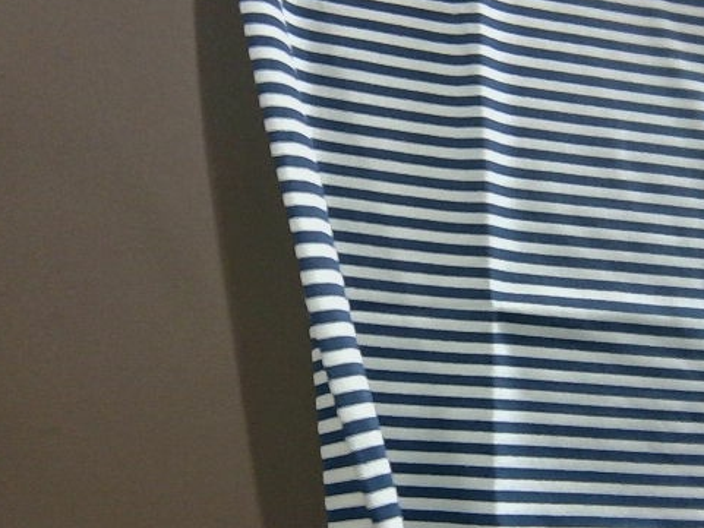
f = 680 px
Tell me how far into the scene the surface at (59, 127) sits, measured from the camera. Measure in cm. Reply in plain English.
Measured from the camera, the surface at (59, 127) is 18.3 cm away.
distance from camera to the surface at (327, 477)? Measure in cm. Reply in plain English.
Looking through the camera, the surface at (327, 477) is about 18.1 cm away.
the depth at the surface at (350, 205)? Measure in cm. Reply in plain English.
From where the picture was taken, the surface at (350, 205) is about 19.4 cm away.
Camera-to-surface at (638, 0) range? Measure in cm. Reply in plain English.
Measured from the camera, the surface at (638, 0) is 22.2 cm away.
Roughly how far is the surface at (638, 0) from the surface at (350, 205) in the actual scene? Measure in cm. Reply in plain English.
The real-world distance between the surface at (638, 0) and the surface at (350, 205) is approximately 11.9 cm.
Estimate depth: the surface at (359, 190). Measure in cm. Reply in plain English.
The camera is separated from the surface at (359, 190) by 19.5 cm.
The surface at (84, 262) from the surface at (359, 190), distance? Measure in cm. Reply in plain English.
Measured in 3D, the distance from the surface at (84, 262) to the surface at (359, 190) is 7.7 cm.
